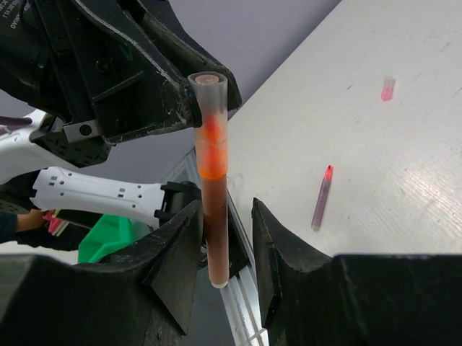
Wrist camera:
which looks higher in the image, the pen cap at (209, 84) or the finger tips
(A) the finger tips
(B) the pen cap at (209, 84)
B
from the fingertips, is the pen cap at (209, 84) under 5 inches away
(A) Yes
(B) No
A
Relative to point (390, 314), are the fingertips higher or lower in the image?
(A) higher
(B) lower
A
